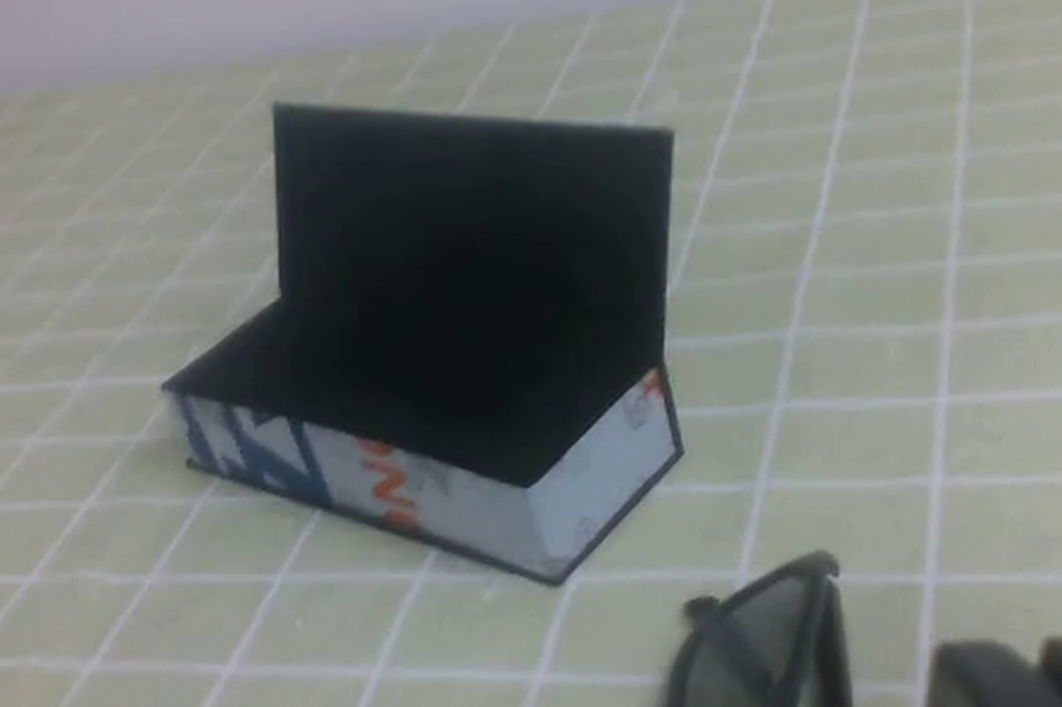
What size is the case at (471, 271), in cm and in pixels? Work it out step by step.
Physical size ≈ 13.4 cm
Edge pixels: (387, 529), (520, 122)
Size in the image = √((520 - 387)² + (529 - 122)²) = 428 px
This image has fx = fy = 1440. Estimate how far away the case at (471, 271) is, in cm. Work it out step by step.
Distance = focal length · physical size / size in the image = 1440 · 13.4 / 428 = 45.1 cm
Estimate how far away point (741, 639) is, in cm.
36.3
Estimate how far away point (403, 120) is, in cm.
46.4
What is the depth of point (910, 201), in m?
0.57
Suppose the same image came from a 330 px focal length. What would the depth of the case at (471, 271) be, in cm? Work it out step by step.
Distance = focal length · physical size / size in the image = 330 · 13.4 / 428 = 10.3 cm
